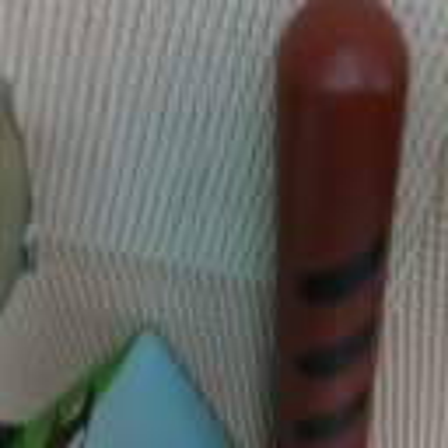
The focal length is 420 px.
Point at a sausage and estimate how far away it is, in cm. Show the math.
Pixel: (344, 64)
Edge pixels: (278, 224), (390, 224)
Apparent size = 390 - 278 = 112 px
Actual size ≈ 1.7 cm
Depth = focal length × actual size / apparent size = 420 × 1.7 / 112 = 6.4 cm
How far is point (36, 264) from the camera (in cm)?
8.7
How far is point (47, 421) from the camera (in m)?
0.101
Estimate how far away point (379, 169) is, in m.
0.063
